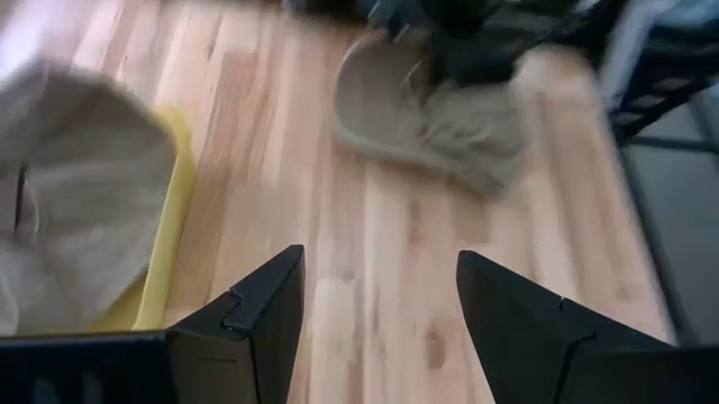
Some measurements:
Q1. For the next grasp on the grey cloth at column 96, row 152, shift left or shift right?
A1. left

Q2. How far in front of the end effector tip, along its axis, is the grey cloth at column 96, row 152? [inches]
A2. 7.9

